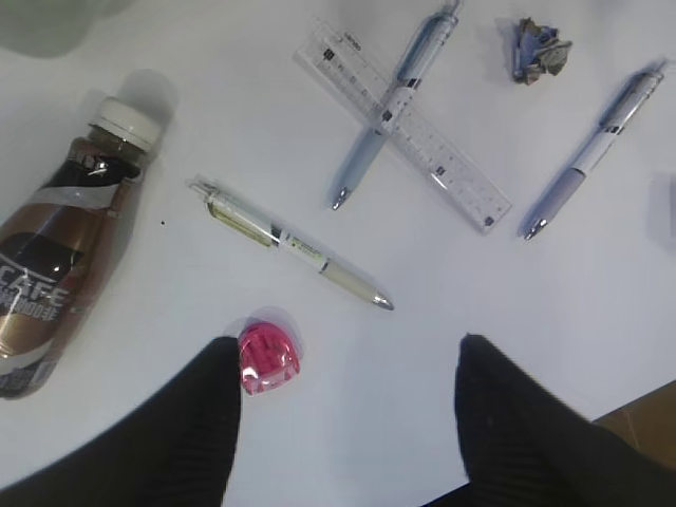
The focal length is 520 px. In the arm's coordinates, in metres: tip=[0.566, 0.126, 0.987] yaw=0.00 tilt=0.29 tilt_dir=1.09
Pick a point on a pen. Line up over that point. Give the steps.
Pen: pixel (290, 243)
Going straight down, the gripper lands at: (299, 248)
Gap right in the picture ≈ -0.006 m
Gap up in the picture ≈ 0.003 m
Picture right, in the arm's axes = (cos(yaw), sin(yaw)) = (cos(0.00), sin(0.00)) = (1.000, 0.000)
Picture up, in the arm's axes = (-sin(yaw), cos(yaw)) = (0.000, 1.000)
Move = gap right × picture right + gap up × picture up = -0.006 × (1.000, 0.000) + 0.003 × (0.000, 1.000) = (-0.006, 0.003) m
Target = tip + move = (0.566, 0.126) + (-0.006, 0.003) = (0.560, 0.129) m
Length of the move = √((-0.006)² + 0.003²) = 0.007 m
Already lined up (within 0.02 m)? 0.007 < 0.02, so yes
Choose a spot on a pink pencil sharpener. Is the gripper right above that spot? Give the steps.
Pink pencil sharpener: pixel (267, 357)
Going straight down, the gripper lands at: (299, 248)
Gap right in the picture ≈ -0.020 m
Gap up in the picture ≈ -0.067 m
Picture right, in the arm's axes = (cos(yaw), sin(yaw)) = (cos(0.00), sin(0.00)) = (1.000, 0.000)
Picture up, in the arm's axes = (-sin(yaw), cos(yaw)) = (0.000, 1.000)
Move = gap right × picture right + gap up × picture up = -0.020 × (1.000, 0.000) + (-0.067) × (0.000, 1.000) = (-0.020, -0.067) m
Target = tip + move = (0.566, 0.126) + (-0.020, -0.067) = (0.546, 0.059) m
Length of the move = √((-0.020)² + (-0.067)²) = 0.070 m
Lined up (within 0.02 m)? 0.070 ≥ 0.02, so no
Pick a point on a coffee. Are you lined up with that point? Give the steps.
Coffee: pixel (63, 275)
Going straight down, the gripper lands at: (299, 248)
Gap right in the picture ≈ -0.122 m
Gap up in the picture ≈ -0.006 m
Picture right, in the arm's axes = (cos(yaw), sin(yaw)) = (cos(0.00), sin(0.00)) = (1.000, 0.000)
Picture up, in the arm's axes = (-sin(yaw), cos(yaw)) = (0.000, 1.000)
Move = gap right × picture right + gap up × picture up = -0.122 × (1.000, 0.000) + (-0.006) × (0.000, 1.000) = (-0.122, -0.006) m
Target = tip + move = (0.566, 0.126) + (-0.122, -0.006) = (0.444, 0.120) m
Length of the move = √((-0.122)² + (-0.006)²) = 0.122 m
Lined up (within 0.02 m)? 0.122 ≥ 0.02, so no
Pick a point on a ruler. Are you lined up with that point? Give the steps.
Ruler: pixel (407, 127)
Going straight down, the gripper lands at: (299, 248)
Gap right in the picture ≈ 0.067 m
Gap up in the picture ≈ 0.076 m
Picture right, in the arm's axes = (cos(yaw), sin(yaw)) = (cos(0.00), sin(0.00)) = (1.000, 0.000)
Picture up, in the arm's axes = (-sin(yaw), cos(yaw)) = (0.000, 1.000)
Move = gap right × picture right + gap up × picture up = 0.067 × (1.000, 0.000) + 0.076 × (0.000, 1.000) = (0.067, 0.076) m
Target = tip + move = (0.566, 0.126) + (0.067, 0.076) = (0.633, 0.202) m
Length of the move = √(0.067² + 0.076²) = 0.101 m
Lined up (within 0.02 m)? 0.101 ≥ 0.02, so no
